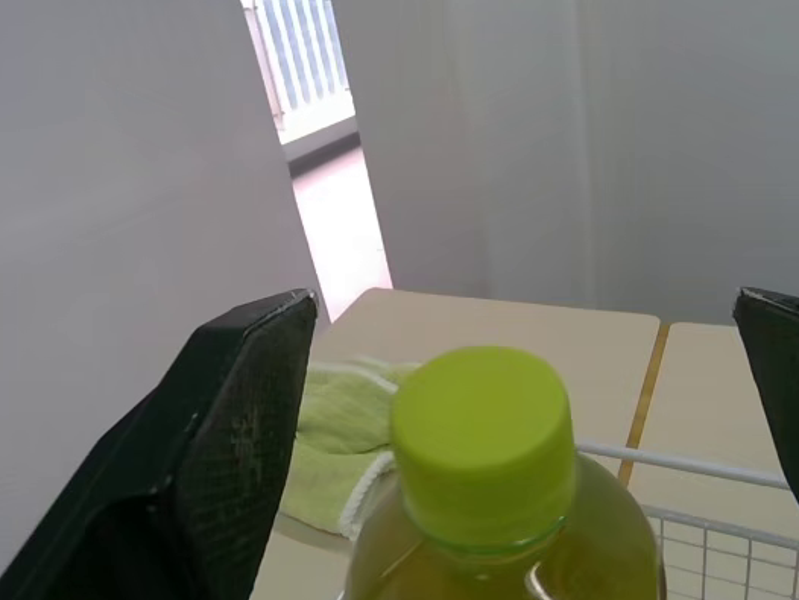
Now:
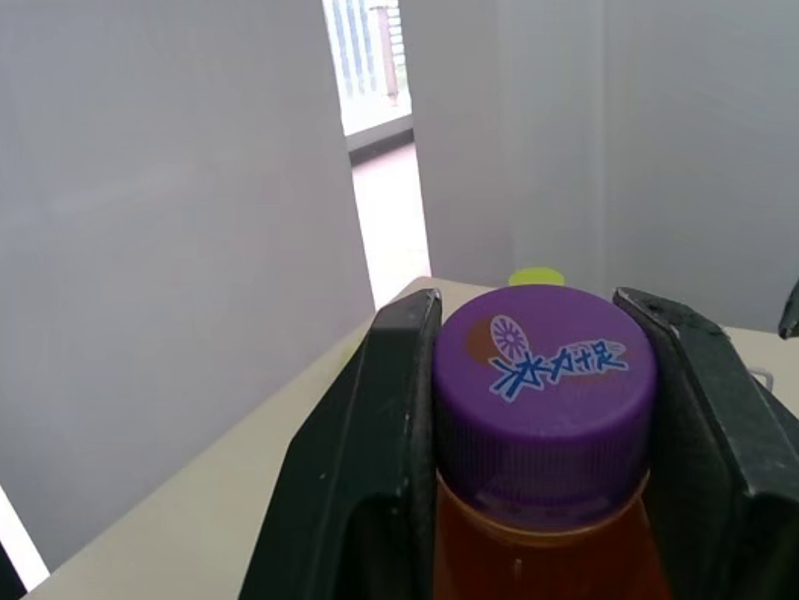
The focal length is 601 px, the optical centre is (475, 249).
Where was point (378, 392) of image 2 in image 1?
on the gripper
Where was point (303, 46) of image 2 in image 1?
[195, 13]
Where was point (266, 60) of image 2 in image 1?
[141, 30]
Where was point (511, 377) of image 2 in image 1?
moved
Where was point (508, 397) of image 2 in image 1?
moved
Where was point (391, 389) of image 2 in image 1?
on the gripper
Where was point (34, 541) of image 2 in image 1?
out of view
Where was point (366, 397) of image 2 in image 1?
on the gripper
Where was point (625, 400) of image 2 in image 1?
on the gripper
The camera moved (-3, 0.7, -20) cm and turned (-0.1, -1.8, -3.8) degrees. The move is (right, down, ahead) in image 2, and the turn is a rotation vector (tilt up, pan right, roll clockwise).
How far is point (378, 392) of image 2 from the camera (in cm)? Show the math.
Same point in image 1: it moves with the camera, so can't triangulate
Depth: about 6.8 cm
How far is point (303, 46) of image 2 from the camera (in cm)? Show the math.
Same point in image 1: (195, 13)
Lens distortion: small
Without the rotation = (195, 13) rotated by (0.1, 1.8, 3.8) degrees = (233, -2)
Shift in x = 233 - 303 = -70 px
Pixels from centre = 233 - 475 = -242 px
Depth = (focal length * move right - pixels from centre * move ahead) / shift = (601 * (-3) - (-242) * (-20)) / (-70) = (-1803 - 4840) / (-70) = -6643 / (-70) = 94.9 cm
